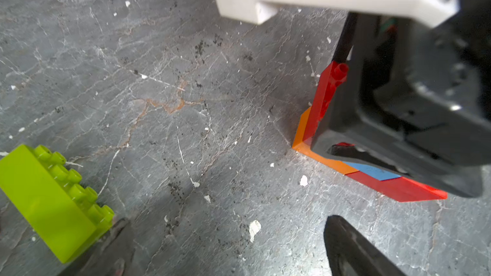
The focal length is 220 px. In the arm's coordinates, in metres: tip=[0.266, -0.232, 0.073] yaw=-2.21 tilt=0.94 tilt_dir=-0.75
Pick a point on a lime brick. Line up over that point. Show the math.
Lime brick: at (44, 191)
Spot straight below the gripper: (218, 230)
Error right in the picture ~ -0.097 m
Error up in the picture ~ 0.019 m
Picture right, in the arm's axes = (cos(yaw), sin(yaw)) = (cos(-2.21), sin(-2.21)) = (-0.597, -0.803)
Picture up, in the arm's axes = (-sin(yaw), cos(yaw)) = (0.803, -0.597)
Move = error right * picture right + error up * picture up = -0.097 * (-0.597, -0.803) + 0.019 * (0.803, -0.597) = (0.073, 0.067) m
Goal = tip + move = (0.266, -0.232) + (0.073, 0.067) = (0.339, -0.165) m
Distance to move = sqrt(0.073**2 + 0.067**2) = 0.099 m
Lined up before the move (within 0.02 m)? 0.099 >= 0.02, so no
